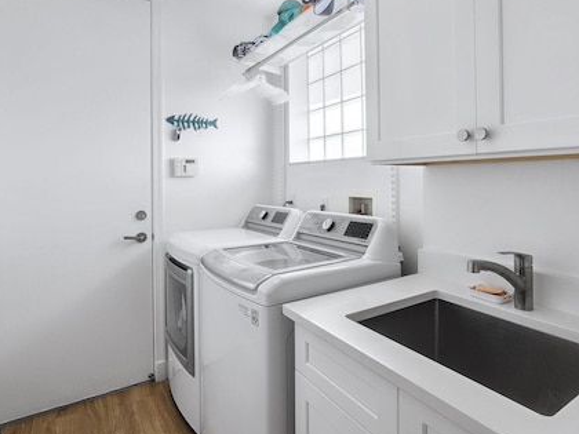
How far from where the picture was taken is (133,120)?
93.8 inches

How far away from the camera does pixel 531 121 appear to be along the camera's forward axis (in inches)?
32.1

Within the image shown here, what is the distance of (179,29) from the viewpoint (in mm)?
2451

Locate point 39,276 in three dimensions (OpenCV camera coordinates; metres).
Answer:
(-1.37, 0.31, 2.27)

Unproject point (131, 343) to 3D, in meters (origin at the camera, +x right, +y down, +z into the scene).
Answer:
(-0.96, 0.76, 2.52)

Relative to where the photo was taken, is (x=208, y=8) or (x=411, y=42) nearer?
(x=411, y=42)

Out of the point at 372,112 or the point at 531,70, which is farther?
the point at 372,112

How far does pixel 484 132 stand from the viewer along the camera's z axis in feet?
2.95

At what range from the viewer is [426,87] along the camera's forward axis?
106 centimetres

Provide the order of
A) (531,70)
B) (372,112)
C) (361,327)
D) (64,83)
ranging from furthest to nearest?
(64,83) → (372,112) → (361,327) → (531,70)

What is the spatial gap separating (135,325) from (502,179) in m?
2.27

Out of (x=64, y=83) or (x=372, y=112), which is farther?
(x=64, y=83)

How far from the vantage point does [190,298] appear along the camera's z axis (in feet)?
6.41

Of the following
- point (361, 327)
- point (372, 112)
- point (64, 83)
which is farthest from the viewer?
point (64, 83)

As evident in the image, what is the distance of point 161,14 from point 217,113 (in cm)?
71

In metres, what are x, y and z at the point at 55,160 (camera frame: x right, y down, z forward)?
(-1.31, -0.34, 2.23)

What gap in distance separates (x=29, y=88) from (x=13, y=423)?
5.92 ft

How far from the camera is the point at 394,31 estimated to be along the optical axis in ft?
3.73

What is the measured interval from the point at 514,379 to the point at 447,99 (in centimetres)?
89

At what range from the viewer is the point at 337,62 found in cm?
219

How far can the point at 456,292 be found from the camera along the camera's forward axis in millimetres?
1304

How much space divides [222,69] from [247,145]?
1.84 ft

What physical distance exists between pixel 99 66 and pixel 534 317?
99.0 inches
